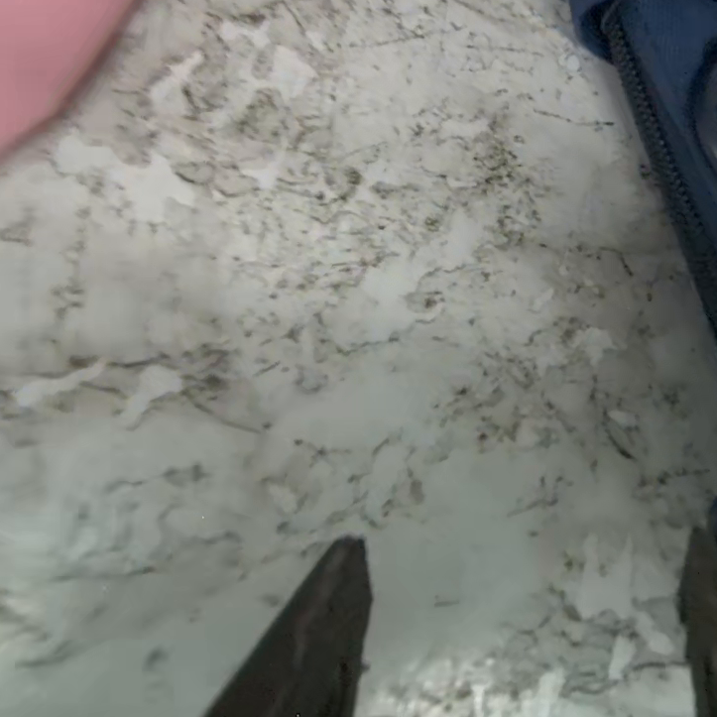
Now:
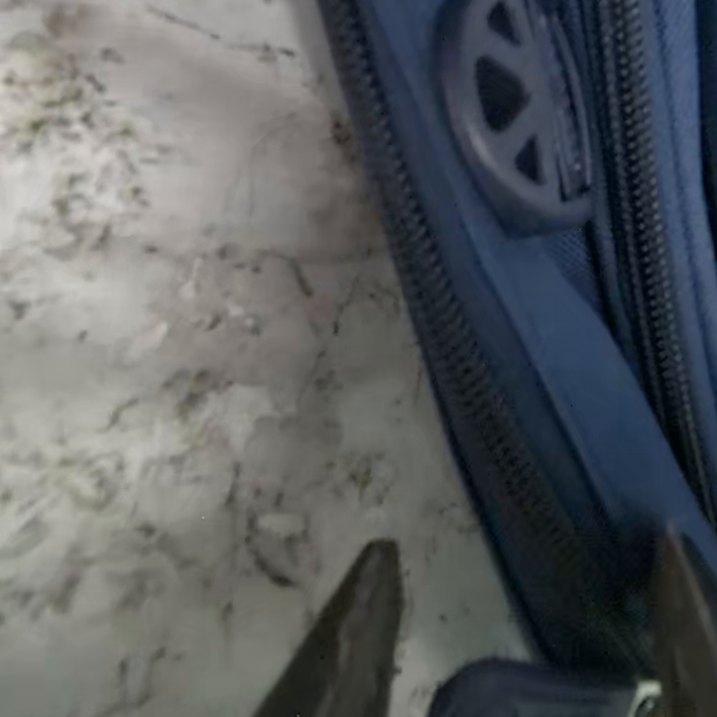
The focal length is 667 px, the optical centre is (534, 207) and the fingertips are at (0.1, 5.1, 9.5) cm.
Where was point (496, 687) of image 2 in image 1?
out of view
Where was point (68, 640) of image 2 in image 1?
[516, 457]
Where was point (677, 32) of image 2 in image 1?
out of view
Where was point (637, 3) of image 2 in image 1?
out of view
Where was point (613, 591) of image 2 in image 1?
out of view
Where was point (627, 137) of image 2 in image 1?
out of view
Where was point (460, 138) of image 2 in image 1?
[709, 155]
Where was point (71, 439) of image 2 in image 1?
[512, 348]
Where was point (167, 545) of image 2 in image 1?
[560, 416]
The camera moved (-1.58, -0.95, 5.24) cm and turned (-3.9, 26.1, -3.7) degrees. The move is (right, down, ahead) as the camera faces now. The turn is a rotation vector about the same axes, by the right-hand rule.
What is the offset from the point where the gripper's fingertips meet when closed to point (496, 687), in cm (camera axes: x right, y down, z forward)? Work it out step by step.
In image 1: out of view, so can't triangulate
Depth by eye ~ 7.7 cm
Right of the camera ~ -0.4 cm
Down from the camera ~ 5.2 cm
From the fingertips = (right, down, depth) - fingertips = (-0.4, 5.2, 7.7) - (0.1, 5.1, 9.5) = (-0.5, 0.1, -1.8) cm
Would closing now pinch that exact spot? yes
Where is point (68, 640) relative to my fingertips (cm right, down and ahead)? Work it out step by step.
In image 1: (516, 457)
Lens distortion: small
Corrected for the turn = (516, 457) rotated by (3.9, -26.1, 3.7) degrees = (172, 423)
Disparity in y = 423 - 640 = -217 px
Pixels from centre = 423 - 207 = 216 px
Depth = (focal length * move down - pixels from centre * move ahead) / disparity = (667 * (-0.95) - 216 * 5.24) / (-217) = (-633.65 - 1131.84) / (-217) = -1765.49 / (-217) = 8.1 cm
Right of the camera ~ -5.7 cm
Down from the camera ~ 4.9 cm
From the fingertips = (right, down, depth) - fingertips = (-5.7, 4.9, 8.1) - (0.1, 5.1, 9.5) = (-5.8, -0.2, -1.4) cm
Would closing now pinch that exact spot? no
